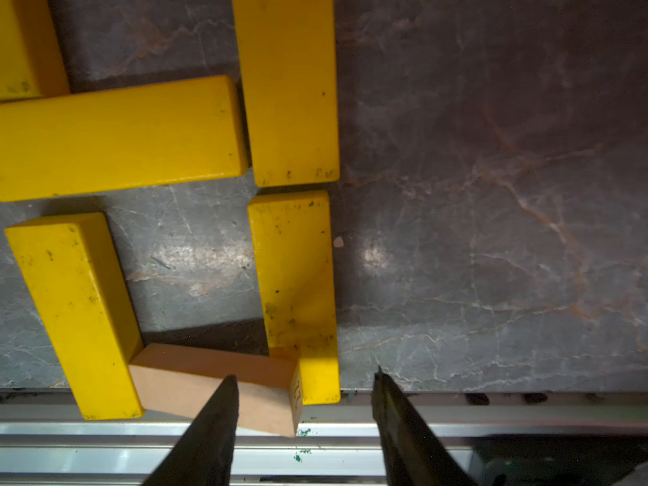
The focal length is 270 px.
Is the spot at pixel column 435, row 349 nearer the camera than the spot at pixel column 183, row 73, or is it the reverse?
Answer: the spot at pixel column 183, row 73
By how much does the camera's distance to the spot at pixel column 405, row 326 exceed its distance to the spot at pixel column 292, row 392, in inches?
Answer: around 0.9 in
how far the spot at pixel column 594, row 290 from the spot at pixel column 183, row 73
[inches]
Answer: around 7.6 in
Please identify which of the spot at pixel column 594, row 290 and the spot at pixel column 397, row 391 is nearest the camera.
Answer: the spot at pixel column 397, row 391
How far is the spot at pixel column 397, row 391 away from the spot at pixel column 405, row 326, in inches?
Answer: around 1.9 in
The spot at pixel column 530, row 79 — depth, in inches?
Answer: around 4.0 in
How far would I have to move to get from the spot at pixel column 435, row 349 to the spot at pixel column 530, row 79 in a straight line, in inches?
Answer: around 4.3 in
